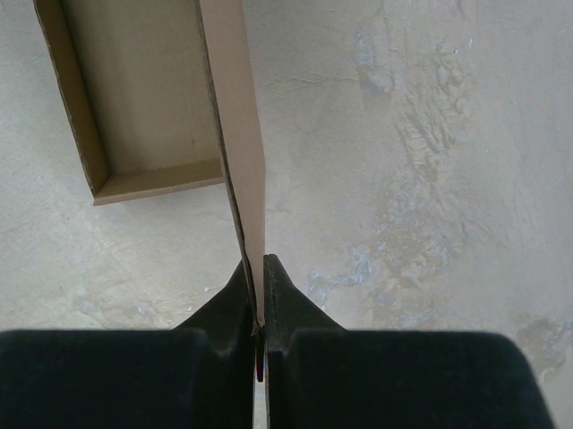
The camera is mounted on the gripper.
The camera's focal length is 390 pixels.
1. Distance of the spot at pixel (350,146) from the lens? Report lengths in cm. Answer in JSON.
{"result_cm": 27.9}
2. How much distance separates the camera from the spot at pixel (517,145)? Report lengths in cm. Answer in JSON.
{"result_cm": 31.9}
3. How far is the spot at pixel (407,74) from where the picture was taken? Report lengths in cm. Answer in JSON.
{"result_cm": 27.6}
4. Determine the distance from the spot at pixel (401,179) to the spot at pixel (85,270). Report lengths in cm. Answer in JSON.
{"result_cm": 23.4}
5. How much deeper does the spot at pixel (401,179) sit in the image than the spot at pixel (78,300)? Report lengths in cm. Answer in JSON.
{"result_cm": 4.3}
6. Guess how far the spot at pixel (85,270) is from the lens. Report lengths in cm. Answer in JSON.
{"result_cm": 25.1}
